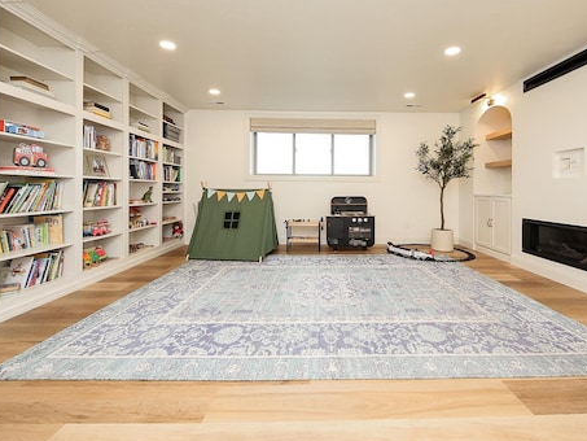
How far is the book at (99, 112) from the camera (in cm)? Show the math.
Edges: (84, 107), (112, 117)
Physical span ≈ 31.9 cm
Apparent span = √((112 − 84)² + (117 − 107)²) = 30 px
Focal length ≈ 290 px
Distance = focal length × physical span ÷ apparent span = 290 × 31.9 ÷ 30 = 308.4 cm
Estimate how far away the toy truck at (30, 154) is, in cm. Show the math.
Edges: (12, 156), (47, 156)
Physical span ≈ 29.9 cm
Apparent span = 47 − 12 = 35 px
Distance = focal length × physical span ÷ apparent span = 290 × 29.9 ÷ 35 = 247.7 cm
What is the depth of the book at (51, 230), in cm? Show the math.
Edges: (33, 221), (63, 221)
Physical span ≈ 27.9 cm
Apparent span = 63 − 33 = 30 px
Distance = focal length × physical span ÷ apparent span = 290 × 27.9 ÷ 30 = 269.7 cm
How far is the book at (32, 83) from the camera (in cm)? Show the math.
Edges: (10, 76), (49, 87)
Physical span ≈ 34.3 cm
Apparent span = √((49 − 10)² + (87 − 76)²) = 41 px
Distance = focal length × physical span ÷ apparent span = 290 × 34.3 ÷ 41 = 242.6 cm
